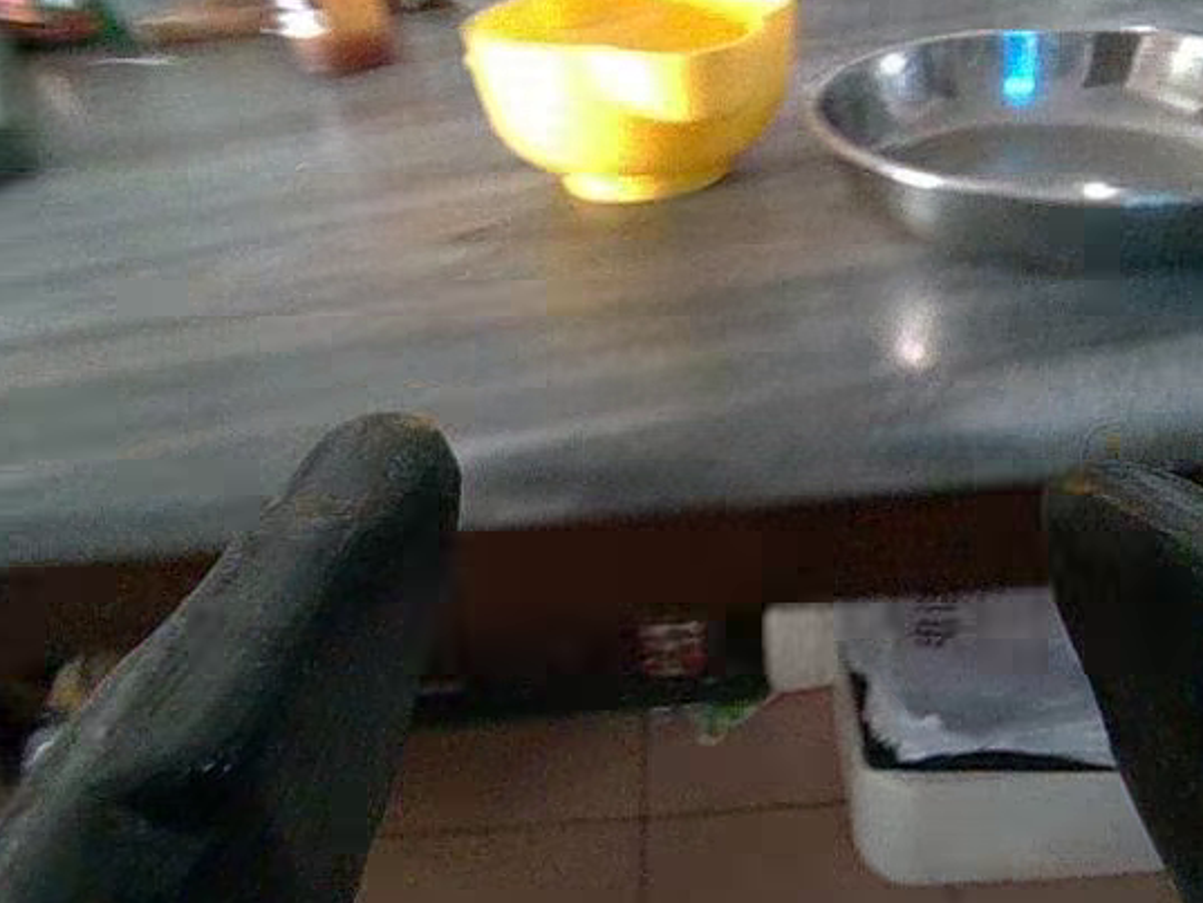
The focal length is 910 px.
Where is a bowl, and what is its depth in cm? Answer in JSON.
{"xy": [630, 79], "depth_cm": 24.8}
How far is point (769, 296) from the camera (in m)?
0.25
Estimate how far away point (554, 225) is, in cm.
29.7
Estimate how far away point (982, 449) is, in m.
0.19
